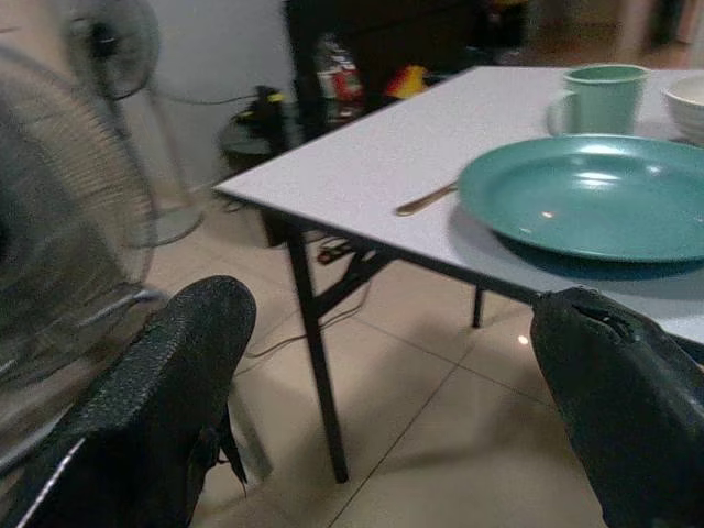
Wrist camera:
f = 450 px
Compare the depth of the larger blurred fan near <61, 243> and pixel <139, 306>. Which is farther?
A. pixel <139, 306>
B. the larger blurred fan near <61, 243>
A
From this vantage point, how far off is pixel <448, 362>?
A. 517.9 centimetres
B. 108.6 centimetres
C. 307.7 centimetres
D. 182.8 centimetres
B
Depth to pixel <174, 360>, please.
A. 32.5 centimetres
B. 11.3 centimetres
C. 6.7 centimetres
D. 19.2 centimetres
C
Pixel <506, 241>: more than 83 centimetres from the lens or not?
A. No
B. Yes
A
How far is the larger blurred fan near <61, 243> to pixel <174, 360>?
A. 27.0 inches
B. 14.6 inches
A
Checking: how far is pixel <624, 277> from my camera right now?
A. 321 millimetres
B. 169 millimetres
A
